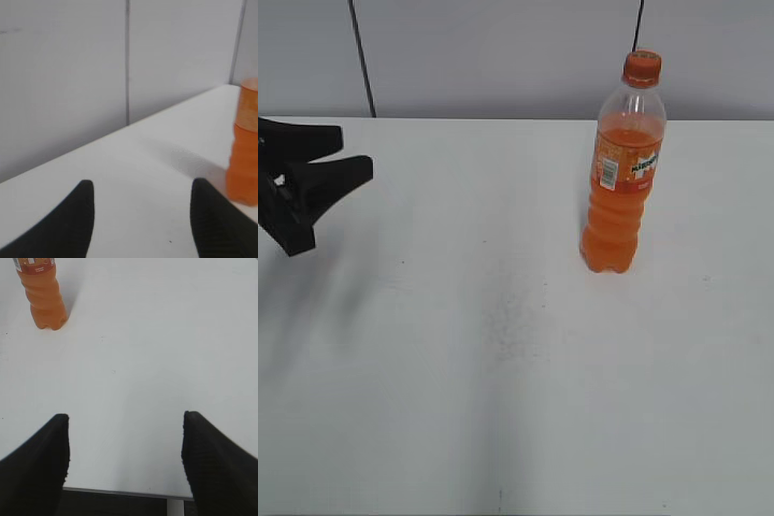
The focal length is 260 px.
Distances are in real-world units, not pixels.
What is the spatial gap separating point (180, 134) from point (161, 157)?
0.101m

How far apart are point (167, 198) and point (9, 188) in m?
0.252

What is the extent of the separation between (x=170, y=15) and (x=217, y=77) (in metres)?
0.283

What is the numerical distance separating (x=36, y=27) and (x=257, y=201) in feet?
1.387

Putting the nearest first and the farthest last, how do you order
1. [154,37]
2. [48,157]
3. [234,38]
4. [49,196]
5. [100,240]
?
[100,240]
[49,196]
[48,157]
[154,37]
[234,38]

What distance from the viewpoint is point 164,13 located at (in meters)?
0.599

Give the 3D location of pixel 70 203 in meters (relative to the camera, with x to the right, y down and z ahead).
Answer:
(-0.021, 0.027, 0.097)

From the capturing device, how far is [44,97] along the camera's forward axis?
46.7 cm

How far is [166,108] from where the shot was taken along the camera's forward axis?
735mm

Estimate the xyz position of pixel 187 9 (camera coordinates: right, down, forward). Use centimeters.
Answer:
(14.6, -29.8, 65.2)

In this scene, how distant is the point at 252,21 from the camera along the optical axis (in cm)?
75.8

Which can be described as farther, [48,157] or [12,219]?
[48,157]

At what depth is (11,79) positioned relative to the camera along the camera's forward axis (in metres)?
0.422

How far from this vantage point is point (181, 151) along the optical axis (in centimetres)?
51.5

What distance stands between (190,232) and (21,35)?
1.231 ft

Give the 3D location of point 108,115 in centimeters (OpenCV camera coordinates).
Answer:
(-4.5, -3.0, 57.8)

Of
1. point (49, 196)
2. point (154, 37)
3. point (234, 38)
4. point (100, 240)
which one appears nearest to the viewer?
point (100, 240)

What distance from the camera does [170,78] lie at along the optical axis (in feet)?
2.310

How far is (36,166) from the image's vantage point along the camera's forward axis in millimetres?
512

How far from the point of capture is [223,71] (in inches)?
32.02

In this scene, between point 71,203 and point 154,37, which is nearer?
point 71,203

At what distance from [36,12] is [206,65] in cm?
51.0

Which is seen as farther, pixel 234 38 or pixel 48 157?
pixel 234 38
